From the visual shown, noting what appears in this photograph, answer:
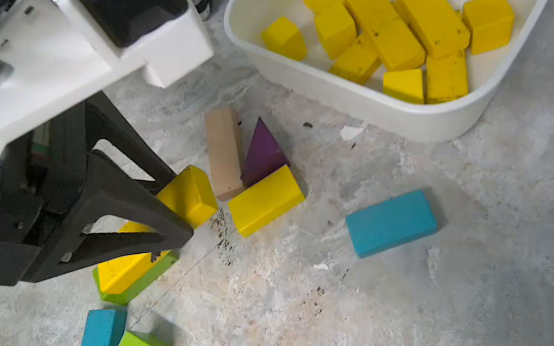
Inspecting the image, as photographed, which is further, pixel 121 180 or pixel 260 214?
pixel 260 214

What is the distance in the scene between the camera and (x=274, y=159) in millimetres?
318

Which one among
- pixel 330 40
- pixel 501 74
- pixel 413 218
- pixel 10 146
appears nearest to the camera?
pixel 10 146

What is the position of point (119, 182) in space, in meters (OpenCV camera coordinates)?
(-0.069, 0.004, 0.167)

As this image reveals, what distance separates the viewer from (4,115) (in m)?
0.134

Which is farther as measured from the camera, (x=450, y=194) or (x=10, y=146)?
(x=450, y=194)

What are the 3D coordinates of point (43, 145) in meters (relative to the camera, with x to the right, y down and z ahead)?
(-0.089, -0.010, 0.144)

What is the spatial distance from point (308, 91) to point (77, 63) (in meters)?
0.224

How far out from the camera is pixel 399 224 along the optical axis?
271 mm

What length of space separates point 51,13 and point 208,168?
242 mm

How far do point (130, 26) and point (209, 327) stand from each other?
9.19 inches

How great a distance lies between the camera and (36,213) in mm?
131

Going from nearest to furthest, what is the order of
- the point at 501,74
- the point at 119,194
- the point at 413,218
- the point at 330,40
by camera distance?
the point at 119,194 < the point at 501,74 < the point at 413,218 < the point at 330,40

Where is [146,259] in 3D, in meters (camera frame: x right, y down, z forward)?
(-0.105, 0.065, 0.303)

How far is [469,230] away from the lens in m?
0.269

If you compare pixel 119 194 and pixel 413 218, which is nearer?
pixel 119 194

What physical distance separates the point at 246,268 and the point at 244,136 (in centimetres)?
12.1

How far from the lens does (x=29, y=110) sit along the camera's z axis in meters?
0.133

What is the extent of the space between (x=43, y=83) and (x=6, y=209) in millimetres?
43

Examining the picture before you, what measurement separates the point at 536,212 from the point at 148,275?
29.9 cm

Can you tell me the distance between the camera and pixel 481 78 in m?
0.310

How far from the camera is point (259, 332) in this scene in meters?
0.285

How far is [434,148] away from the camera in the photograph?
0.993 ft
